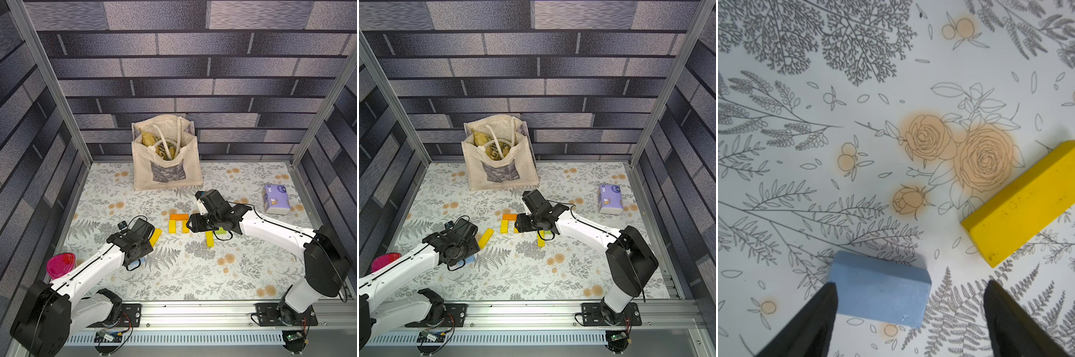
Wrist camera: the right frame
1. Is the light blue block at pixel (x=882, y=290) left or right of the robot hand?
Left for the light blue block at pixel (x=882, y=290).
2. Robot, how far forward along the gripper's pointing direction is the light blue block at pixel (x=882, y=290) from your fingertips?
I'd say 1.5 cm.
